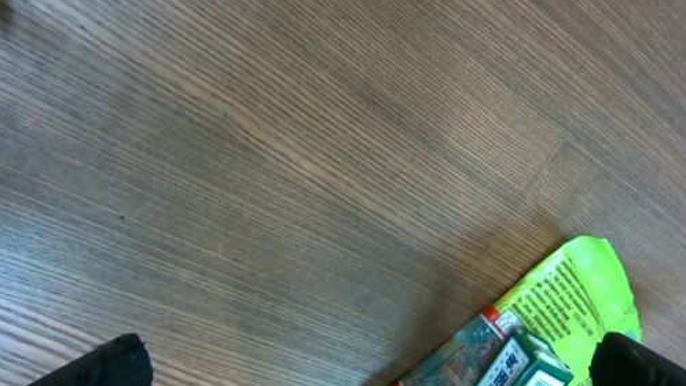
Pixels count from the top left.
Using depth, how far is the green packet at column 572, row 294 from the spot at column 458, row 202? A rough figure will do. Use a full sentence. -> Taking depth into account, the green packet at column 572, row 294 and the spot at column 458, row 202 are 9cm apart.
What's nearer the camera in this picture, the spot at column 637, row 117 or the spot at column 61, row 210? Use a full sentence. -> Checking the spot at column 637, row 117 against the spot at column 61, row 210, the one with less depth is the spot at column 61, row 210.
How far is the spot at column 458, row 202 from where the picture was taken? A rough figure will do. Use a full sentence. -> Measured from the camera, the spot at column 458, row 202 is 25cm away.
